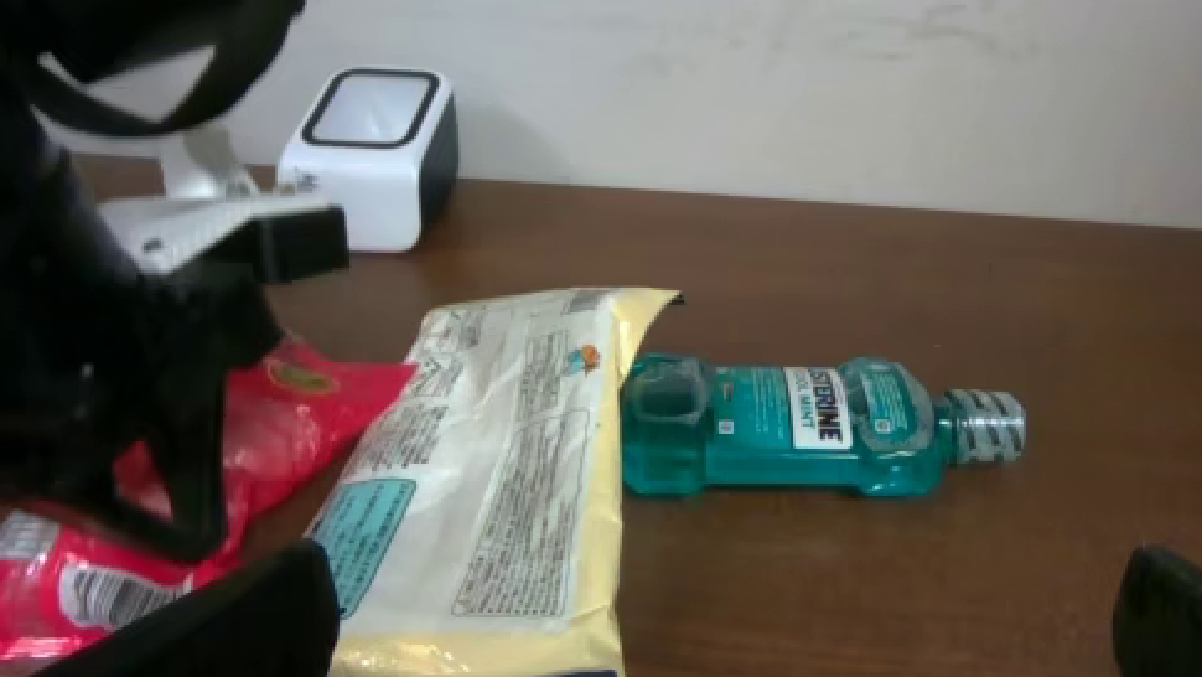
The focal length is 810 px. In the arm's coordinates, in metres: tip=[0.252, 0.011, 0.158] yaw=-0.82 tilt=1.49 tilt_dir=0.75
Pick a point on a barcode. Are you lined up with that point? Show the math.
Barcode: at (110, 598)
Going straight down, the gripper lands: below the image
Offset right in the image ~ -0.197 m
Offset up in the image ~ 0.113 m
Image right, in the arm's axes = (cos(yaw), sin(yaw)) = (cos(-0.82), sin(-0.82)) = (0.682, -0.731)
Image up, in the arm's axes = (-sin(yaw), cos(yaw)) = (0.731, 0.682)
Move = offset right * image right + offset up * image up = -0.197 * (0.682, -0.731) + 0.113 * (0.731, 0.682) = (-0.052, 0.221) m
New position = tip + move = (0.252, 0.011) + (-0.052, 0.221) = (0.200, 0.232) m
Distance to move = sqrt((-0.052)**2 + 0.221**2) = 0.227 m
Lined up (within 0.02 m)? 0.227 >= 0.02, so no
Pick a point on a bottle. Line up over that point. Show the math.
Bottle: at (824, 427)
Going straight down, the gripper lands: below the image
Offset right in the image ~ 0.047 m
Offset up in the image ~ 0.198 m
Image right, in the arm's axes = (cos(yaw), sin(yaw)) = (cos(-0.82), sin(-0.82)) = (0.682, -0.731)
Image up, in the arm's axes = (-sin(yaw), cos(yaw)) = (0.731, 0.682)
Move = offset right * image right + offset up * image up = 0.047 * (0.682, -0.731) + 0.198 * (0.731, 0.682) = (0.177, 0.101) m
New position = tip + move = (0.252, 0.011) + (0.177, 0.101) = (0.429, 0.112) m
Distance to move = sqrt(0.177**2 + 0.101**2) = 0.204 m
Already lined up (within 0.02 m)? 0.204 >= 0.02, so no
